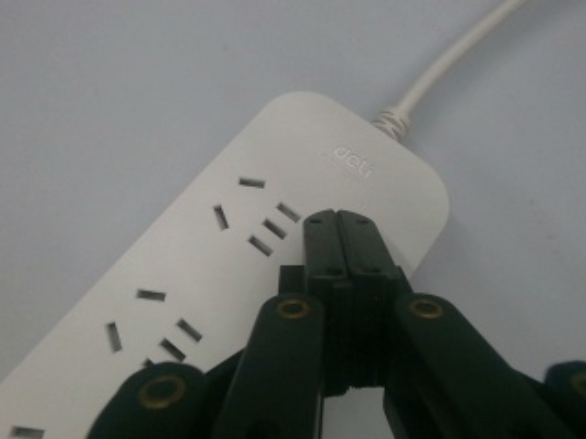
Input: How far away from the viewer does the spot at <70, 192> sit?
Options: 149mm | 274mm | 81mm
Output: 149mm
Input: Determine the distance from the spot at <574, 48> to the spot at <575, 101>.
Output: 29mm
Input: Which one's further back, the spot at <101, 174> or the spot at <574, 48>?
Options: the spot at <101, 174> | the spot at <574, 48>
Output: the spot at <574, 48>
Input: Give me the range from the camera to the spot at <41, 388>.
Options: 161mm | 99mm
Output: 99mm
